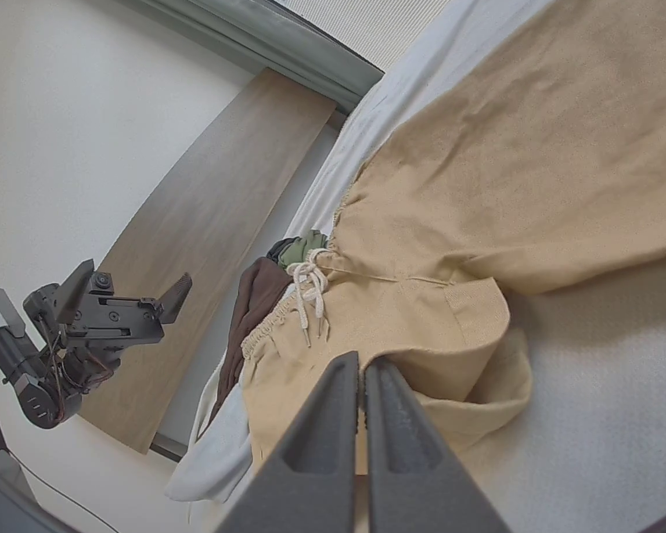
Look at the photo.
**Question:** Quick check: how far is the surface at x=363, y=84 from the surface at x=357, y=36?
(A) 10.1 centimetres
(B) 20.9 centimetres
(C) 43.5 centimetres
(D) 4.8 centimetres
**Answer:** (B) 20.9 centimetres

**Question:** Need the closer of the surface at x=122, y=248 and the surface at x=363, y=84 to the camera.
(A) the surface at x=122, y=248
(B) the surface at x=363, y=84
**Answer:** (A) the surface at x=122, y=248

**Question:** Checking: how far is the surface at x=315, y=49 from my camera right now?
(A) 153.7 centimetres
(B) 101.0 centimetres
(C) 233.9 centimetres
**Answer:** (B) 101.0 centimetres

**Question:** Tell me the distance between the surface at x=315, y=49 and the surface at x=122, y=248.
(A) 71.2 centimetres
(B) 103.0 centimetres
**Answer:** (B) 103.0 centimetres

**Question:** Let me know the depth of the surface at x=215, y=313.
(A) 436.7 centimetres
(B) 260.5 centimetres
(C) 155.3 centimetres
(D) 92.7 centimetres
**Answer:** (D) 92.7 centimetres

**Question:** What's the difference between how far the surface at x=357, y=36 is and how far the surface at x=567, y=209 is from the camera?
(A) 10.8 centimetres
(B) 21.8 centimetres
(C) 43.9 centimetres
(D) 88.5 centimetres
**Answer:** (D) 88.5 centimetres

